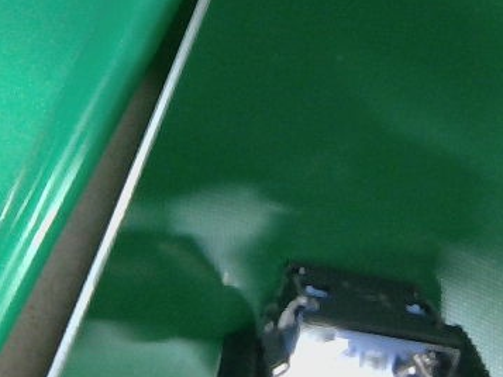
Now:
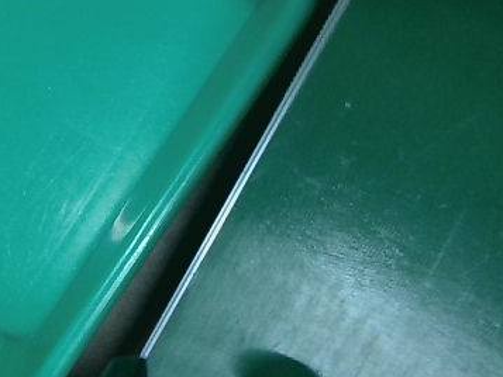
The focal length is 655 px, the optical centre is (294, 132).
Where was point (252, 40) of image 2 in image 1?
out of view
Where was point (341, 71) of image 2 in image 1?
out of view
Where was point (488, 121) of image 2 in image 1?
out of view
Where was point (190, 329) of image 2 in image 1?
[105, 363]
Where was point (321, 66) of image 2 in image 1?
out of view
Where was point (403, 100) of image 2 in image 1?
out of view
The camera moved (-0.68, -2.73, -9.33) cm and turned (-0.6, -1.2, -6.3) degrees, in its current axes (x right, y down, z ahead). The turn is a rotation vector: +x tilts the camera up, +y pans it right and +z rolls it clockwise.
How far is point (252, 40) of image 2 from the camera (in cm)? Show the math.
Same point in image 1: out of view, so can't triangulate
Estimated depth ≈ 27.3 cm
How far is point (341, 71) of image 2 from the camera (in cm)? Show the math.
Same point in image 1: out of view, so can't triangulate
Estimated depth ≈ 22.5 cm
